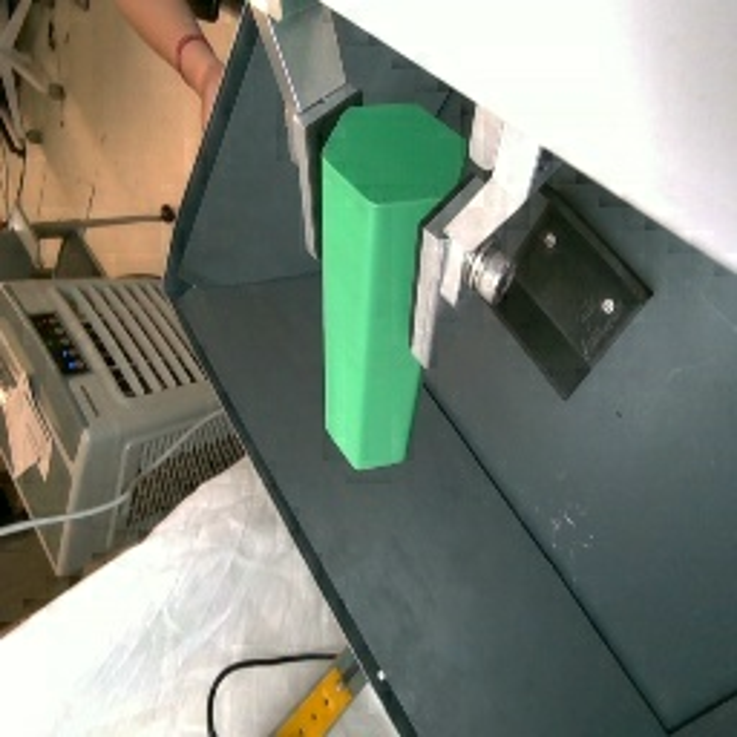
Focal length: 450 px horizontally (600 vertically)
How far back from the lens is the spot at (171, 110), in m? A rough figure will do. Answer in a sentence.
The depth of the spot at (171, 110) is 1.9 m.
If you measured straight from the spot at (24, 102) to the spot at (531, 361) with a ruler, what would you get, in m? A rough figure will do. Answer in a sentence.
Between the spot at (24, 102) and the spot at (531, 361), the distance is 3.4 m.
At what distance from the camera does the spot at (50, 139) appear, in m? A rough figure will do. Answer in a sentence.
The depth of the spot at (50, 139) is 2.6 m.
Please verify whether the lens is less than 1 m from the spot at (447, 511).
Yes
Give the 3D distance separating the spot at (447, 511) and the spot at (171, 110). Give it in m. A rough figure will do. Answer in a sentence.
Between the spot at (447, 511) and the spot at (171, 110), the distance is 1.9 m.
